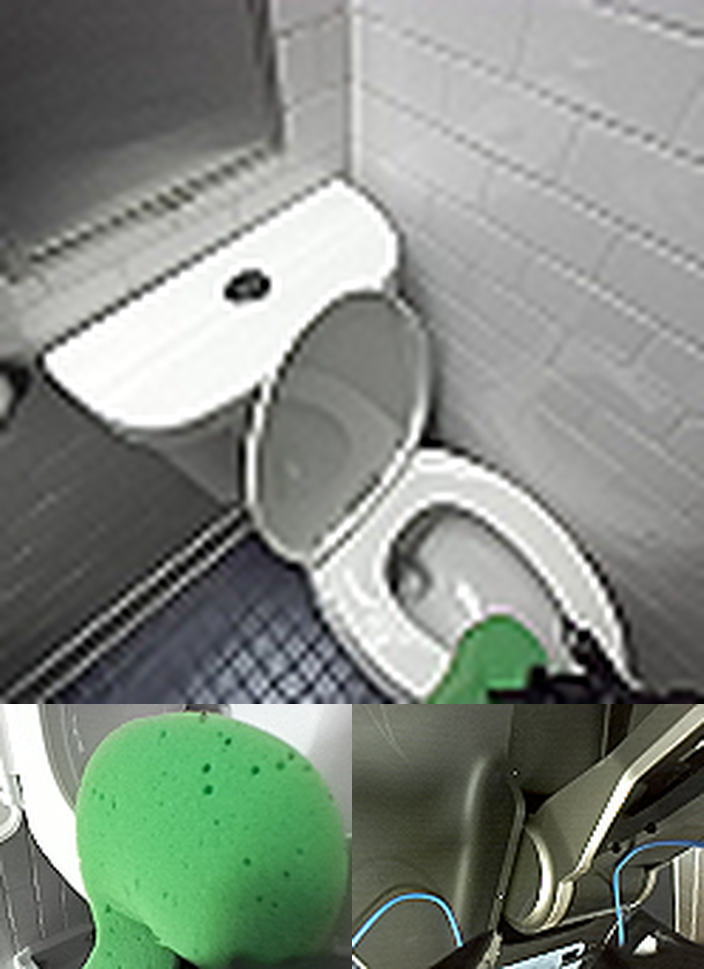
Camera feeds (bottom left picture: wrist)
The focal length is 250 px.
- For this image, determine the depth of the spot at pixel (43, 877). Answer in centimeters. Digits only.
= 75.1
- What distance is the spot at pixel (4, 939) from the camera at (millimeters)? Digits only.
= 725
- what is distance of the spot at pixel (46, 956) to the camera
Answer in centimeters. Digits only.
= 81.9
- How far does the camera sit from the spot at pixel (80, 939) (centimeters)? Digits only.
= 89.6
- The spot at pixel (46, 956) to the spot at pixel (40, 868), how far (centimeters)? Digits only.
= 32.8
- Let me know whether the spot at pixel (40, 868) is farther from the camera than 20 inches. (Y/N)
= Y.
